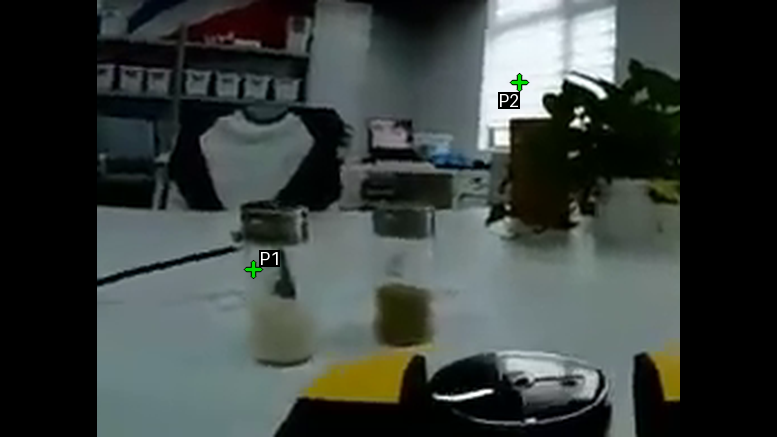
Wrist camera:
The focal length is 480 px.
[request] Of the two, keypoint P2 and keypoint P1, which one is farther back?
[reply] keypoint P2
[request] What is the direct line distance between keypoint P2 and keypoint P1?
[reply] roughly 383.5 centimeters
